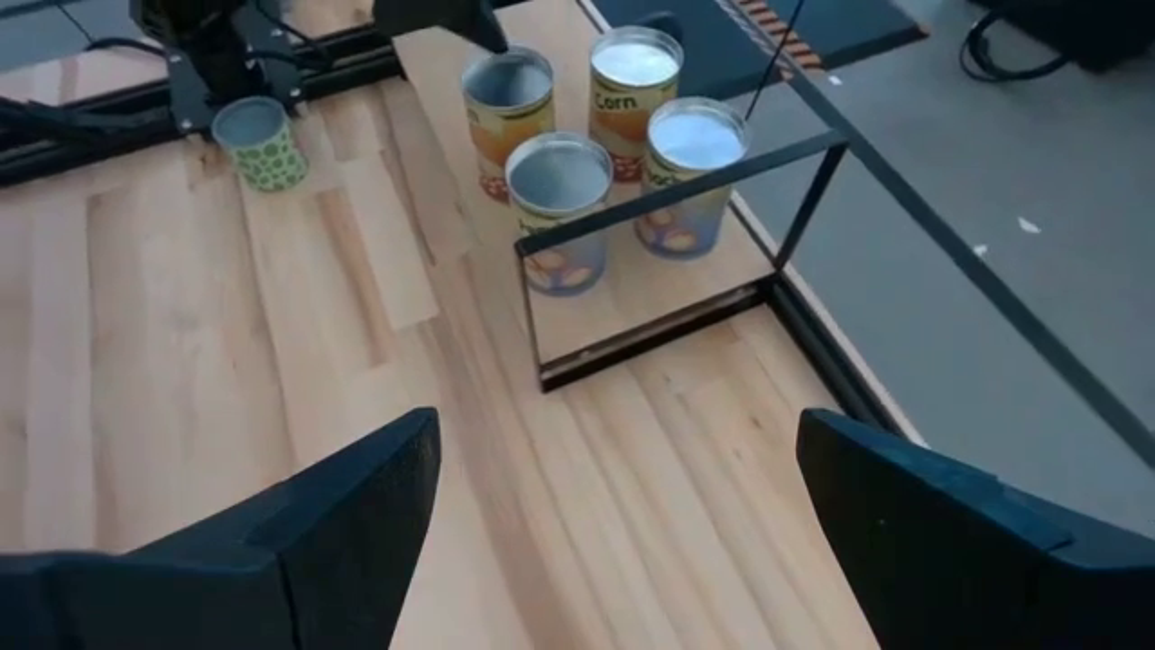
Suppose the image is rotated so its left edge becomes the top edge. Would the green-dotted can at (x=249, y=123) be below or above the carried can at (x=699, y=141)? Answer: above
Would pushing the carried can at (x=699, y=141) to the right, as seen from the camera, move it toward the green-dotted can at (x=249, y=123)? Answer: no
